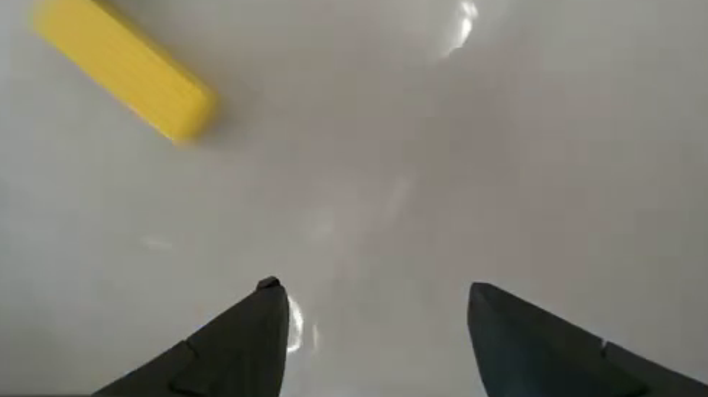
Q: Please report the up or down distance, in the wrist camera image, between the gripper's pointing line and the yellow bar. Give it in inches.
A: Up by 2.0 inches.
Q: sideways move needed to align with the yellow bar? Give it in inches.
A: Left by 3.9 inches.
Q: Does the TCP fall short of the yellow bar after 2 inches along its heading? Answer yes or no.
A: Yes.
